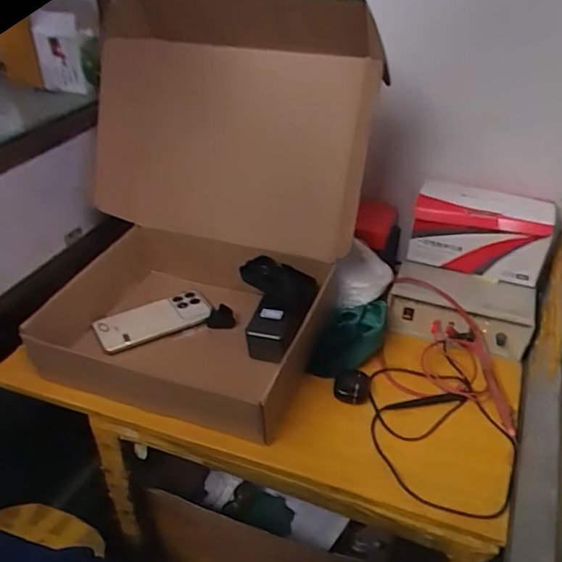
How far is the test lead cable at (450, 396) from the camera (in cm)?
67.4
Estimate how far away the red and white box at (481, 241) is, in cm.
79.2
